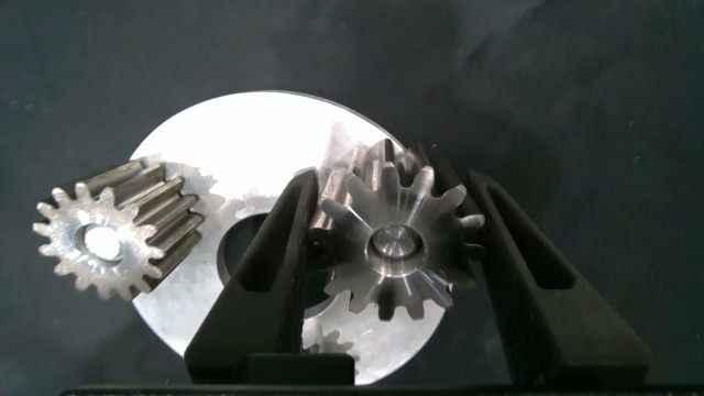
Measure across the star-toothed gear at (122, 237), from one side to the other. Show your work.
Actual size ≈ 4.0 cm
Opposite edges: (101, 174), (141, 290)
Apparent size = √((141 - 101)² + (290 - 174)²) = 123 px
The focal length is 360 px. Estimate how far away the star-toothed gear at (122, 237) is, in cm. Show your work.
Distance = focal length · actual size / apparent size = 360 · 4.0 / 123 = 11.7 cm
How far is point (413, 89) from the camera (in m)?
0.119
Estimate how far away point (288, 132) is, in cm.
12.1
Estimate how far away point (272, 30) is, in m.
0.116
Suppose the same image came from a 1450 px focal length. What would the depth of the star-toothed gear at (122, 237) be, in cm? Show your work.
Distance = focal length · actual size / apparent size = 1450 · 4.0 / 123 = 47.2 cm
